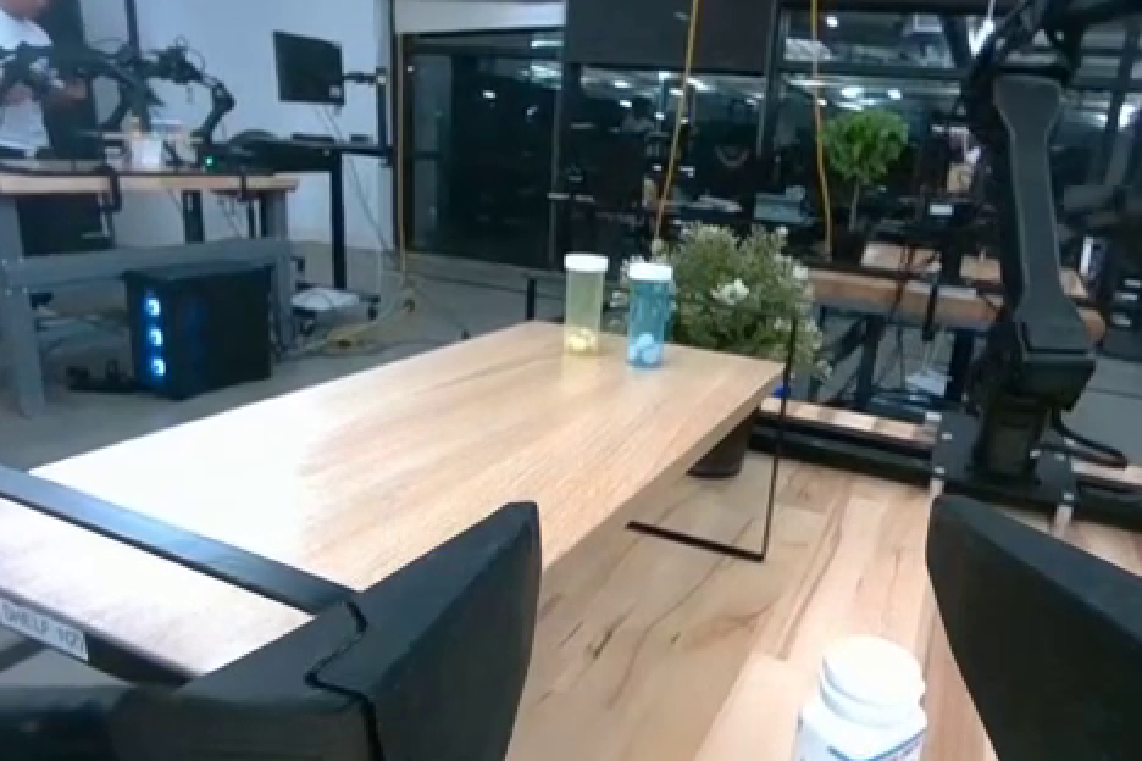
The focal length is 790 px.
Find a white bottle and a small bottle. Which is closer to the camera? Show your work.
White bottle: at (862, 718), depth ≈ 31.1 cm
Small bottle: at (650, 276), depth ≈ 48.0 cm
Compare the depths: 31.1 < 48.0
Closer to the camera: white bottle
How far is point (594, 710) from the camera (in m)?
0.408
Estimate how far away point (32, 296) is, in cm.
256.9
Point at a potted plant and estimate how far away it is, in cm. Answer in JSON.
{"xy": [867, 135], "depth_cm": 238.1}
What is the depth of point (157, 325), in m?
2.740
